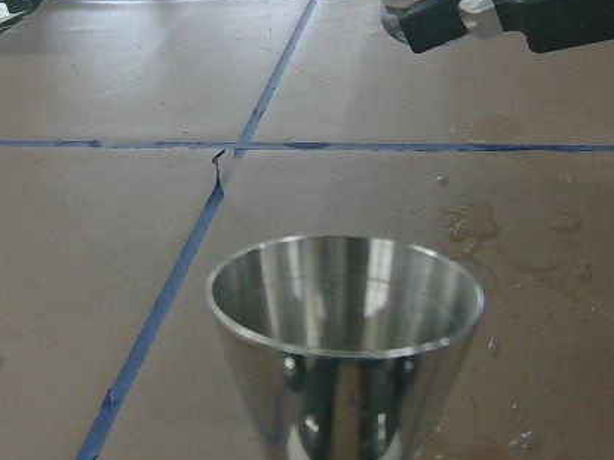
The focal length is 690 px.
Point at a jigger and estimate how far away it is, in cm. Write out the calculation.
Position in the image: (331, 404)
Edge pixels: (235, 375), (454, 375)
Apparent size = 454 - 235 = 219 px
True size ~ 6.3 cm
Distance = focal length * true size / apparent size = 690 * 6.3 / 219 = 19.8 cm
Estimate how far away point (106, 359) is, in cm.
38.5
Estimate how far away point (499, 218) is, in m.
0.455
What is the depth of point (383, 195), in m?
0.492
